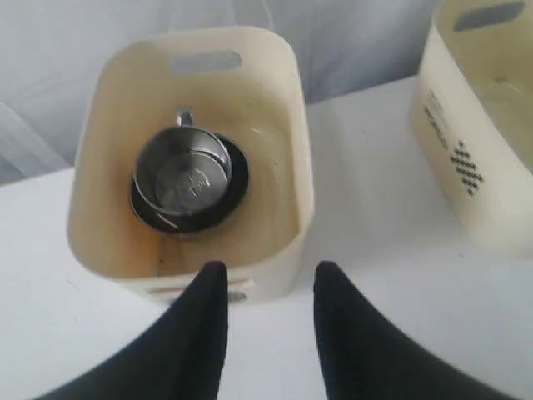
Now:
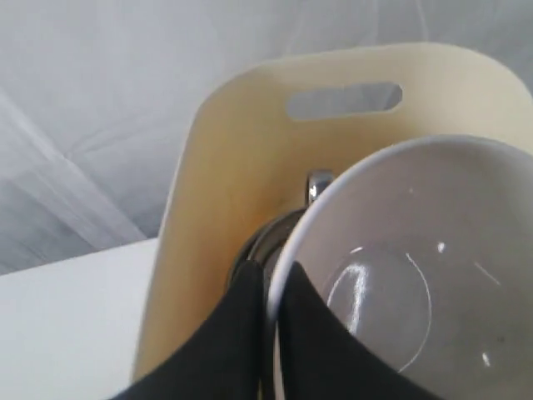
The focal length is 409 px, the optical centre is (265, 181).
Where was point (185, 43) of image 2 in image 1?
[96, 19]
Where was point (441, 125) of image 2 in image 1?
[266, 79]
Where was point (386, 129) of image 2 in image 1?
[238, 82]
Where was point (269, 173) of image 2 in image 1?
[163, 113]
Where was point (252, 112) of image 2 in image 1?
[145, 69]
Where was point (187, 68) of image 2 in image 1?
[99, 37]
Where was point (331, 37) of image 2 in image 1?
[203, 17]
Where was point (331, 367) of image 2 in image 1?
on the gripper
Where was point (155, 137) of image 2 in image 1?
[78, 89]
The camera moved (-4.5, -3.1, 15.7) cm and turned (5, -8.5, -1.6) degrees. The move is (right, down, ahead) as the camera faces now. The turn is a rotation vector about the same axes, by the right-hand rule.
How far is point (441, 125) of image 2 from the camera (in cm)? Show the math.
In image 1: (266, 79)
Lens distortion: small
With the camera's turn undone = (266, 79) rotated by (-5, 8.5, 1.6) degrees = (329, 116)
Parallax in x = 329 − 441 = -112 px
Pixels from centre = 329 − 265 = 64 px
Depth = (focal length × move right − pixels from centre × move ahead) / parallax = (409 × (-4.5) − 64 × 15.7) / (-112) = (-1840.5 − 1004.8) / (-112) = -2845.3 / (-112) = 25.4 cm
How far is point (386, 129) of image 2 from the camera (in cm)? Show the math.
In image 1: (238, 82)
Lens distortion: small
With the camera's turn undone = (238, 82) rotated by (-5, 8.5, 1.6) degrees = (301, 119)
Parallax in x = 301 − 386 = -85 px
Pixels from centre = 301 − 265 = 36 px
Depth = (focal length × move right − pixels from centre × move ahead) / parallax = (409 × (-4.5) − 36 × 15.7) / (-85) = (-1840.5 − 565.2) / (-85) = -2405.7 / (-85) = 28.3 cm
